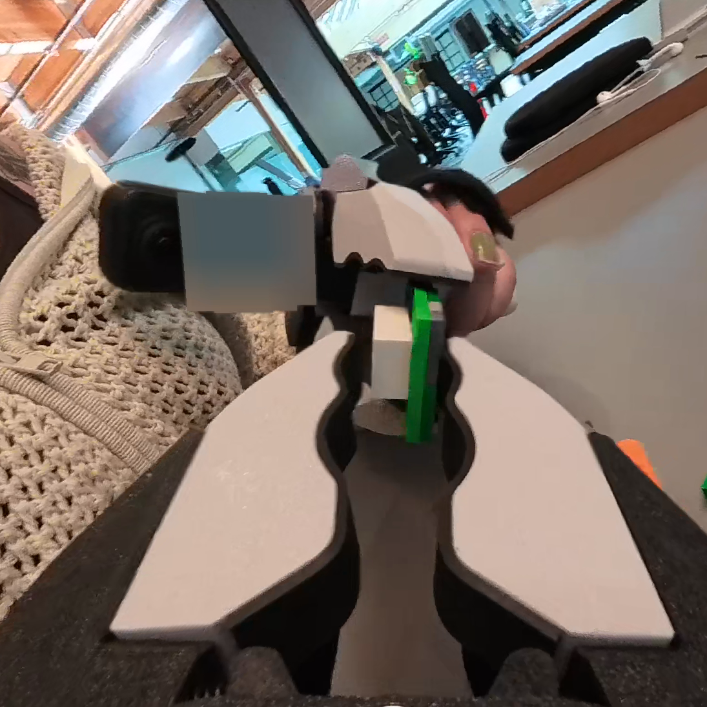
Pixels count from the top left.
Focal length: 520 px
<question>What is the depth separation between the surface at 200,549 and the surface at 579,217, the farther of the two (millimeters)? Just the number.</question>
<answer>361</answer>
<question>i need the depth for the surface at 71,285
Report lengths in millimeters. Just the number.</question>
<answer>239</answer>
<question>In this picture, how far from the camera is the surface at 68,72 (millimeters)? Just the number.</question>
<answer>5248</answer>
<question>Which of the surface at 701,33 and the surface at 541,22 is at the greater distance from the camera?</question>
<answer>surface at 541,22</answer>
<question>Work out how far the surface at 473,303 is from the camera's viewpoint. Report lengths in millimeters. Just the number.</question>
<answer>232</answer>
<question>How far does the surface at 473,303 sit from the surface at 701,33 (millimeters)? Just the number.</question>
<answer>602</answer>
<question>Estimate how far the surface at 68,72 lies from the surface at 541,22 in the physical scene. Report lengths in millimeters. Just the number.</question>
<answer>4470</answer>
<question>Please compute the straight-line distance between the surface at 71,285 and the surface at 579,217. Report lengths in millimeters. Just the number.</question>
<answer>380</answer>
